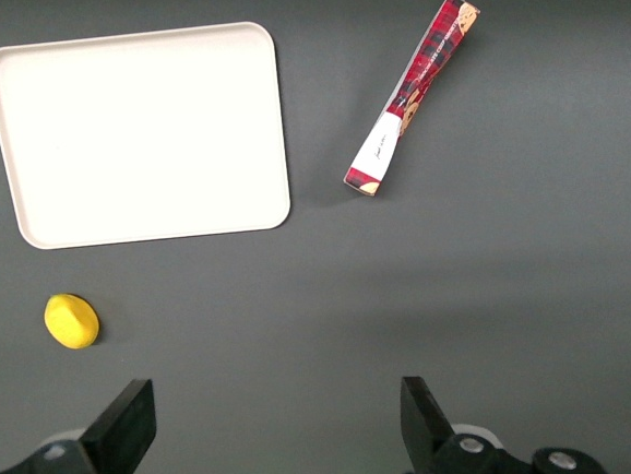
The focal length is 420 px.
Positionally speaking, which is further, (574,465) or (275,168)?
(275,168)

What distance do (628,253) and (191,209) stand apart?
61.7cm

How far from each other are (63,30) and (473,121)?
55.4 centimetres

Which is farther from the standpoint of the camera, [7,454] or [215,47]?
[7,454]

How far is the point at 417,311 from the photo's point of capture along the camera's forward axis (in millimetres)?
616

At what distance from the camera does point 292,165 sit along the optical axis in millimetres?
580

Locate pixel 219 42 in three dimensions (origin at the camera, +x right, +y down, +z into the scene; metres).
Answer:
(-0.125, -0.255, 0.553)

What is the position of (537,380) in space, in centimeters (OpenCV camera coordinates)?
(33.2, 21.5, 63.5)

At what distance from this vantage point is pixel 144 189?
584 mm

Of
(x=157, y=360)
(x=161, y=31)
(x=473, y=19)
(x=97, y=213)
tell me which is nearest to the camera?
(x=473, y=19)

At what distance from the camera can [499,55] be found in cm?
55.6

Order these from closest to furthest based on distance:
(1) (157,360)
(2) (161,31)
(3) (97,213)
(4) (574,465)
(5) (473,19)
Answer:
(4) (574,465) < (5) (473,19) < (2) (161,31) < (3) (97,213) < (1) (157,360)

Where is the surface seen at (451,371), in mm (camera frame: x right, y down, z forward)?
(203, 201, 632)

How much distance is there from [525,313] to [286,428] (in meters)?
0.397

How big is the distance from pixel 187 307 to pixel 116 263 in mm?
119

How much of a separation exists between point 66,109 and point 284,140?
30.0cm

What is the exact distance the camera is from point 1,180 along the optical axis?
1.905 ft

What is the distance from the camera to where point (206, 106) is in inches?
22.30

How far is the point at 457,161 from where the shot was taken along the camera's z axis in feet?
1.901

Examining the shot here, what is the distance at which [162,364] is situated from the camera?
629 millimetres

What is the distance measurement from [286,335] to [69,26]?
0.511 m

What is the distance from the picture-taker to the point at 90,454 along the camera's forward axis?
106 millimetres

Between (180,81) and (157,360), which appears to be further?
(157,360)
